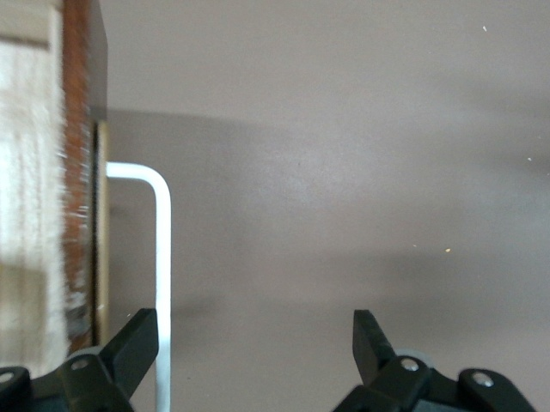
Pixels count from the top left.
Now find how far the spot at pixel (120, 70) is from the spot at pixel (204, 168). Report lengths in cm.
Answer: 11.4 centimetres
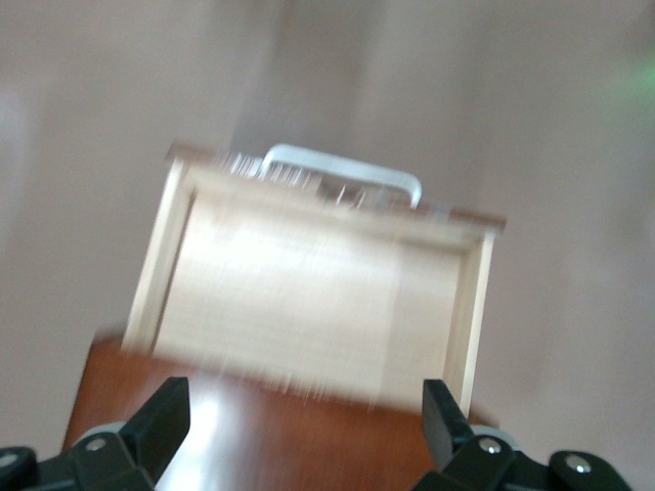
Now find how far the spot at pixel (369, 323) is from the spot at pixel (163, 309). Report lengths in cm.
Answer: 20.9 centimetres
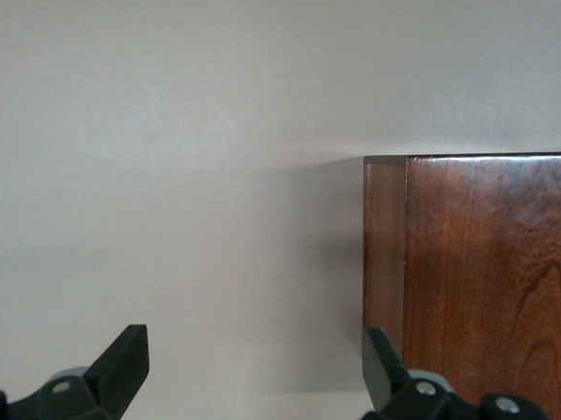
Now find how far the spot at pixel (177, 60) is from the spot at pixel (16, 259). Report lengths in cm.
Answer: 43.5 centimetres
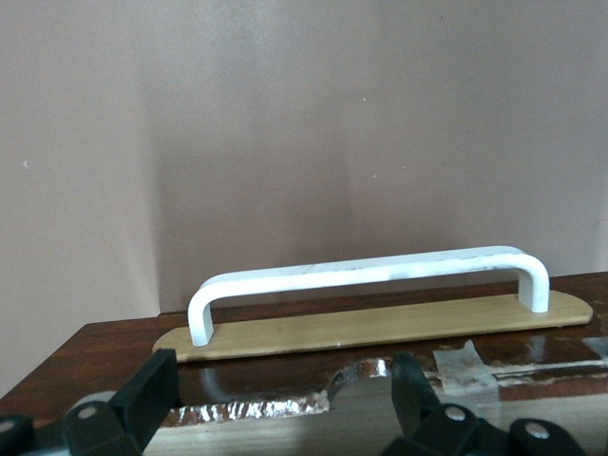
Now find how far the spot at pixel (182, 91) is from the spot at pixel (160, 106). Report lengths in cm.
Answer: 2.2 centimetres
